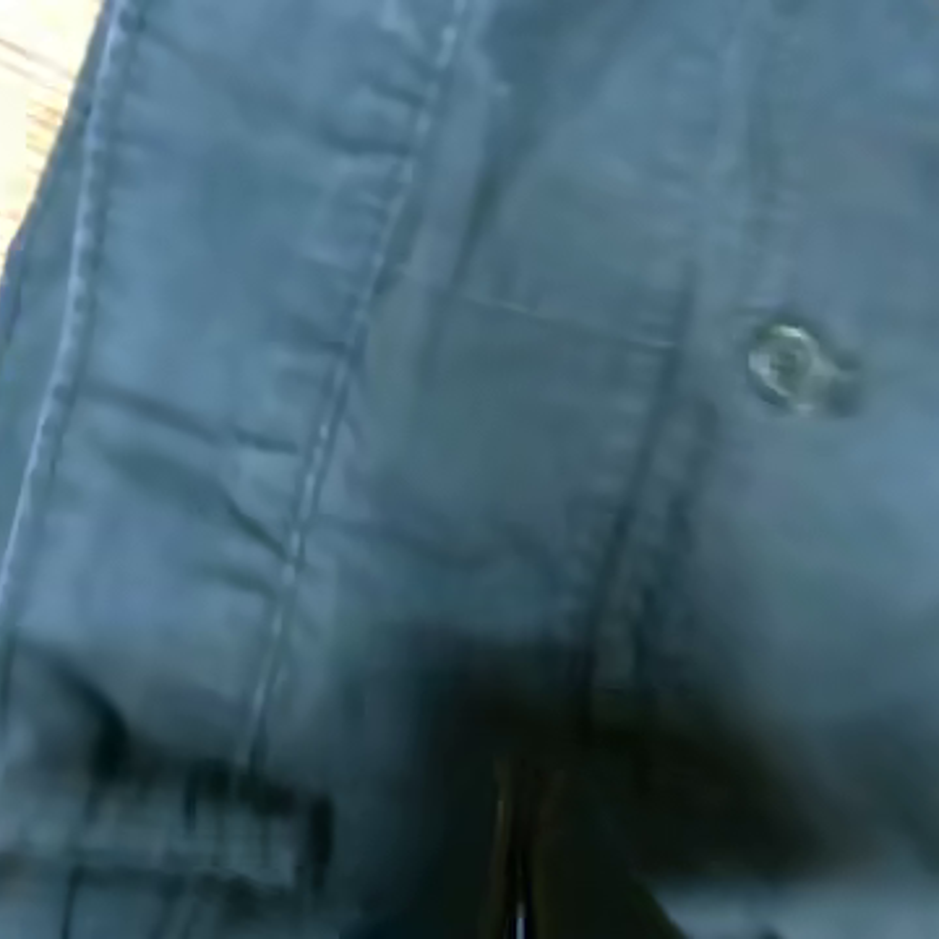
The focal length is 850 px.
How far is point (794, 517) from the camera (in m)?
0.182
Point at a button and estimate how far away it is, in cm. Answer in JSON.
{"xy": [802, 379], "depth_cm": 18.0}
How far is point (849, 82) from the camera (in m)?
0.174
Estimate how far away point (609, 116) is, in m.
0.156
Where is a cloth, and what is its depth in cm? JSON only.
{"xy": [658, 402], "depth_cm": 16.9}
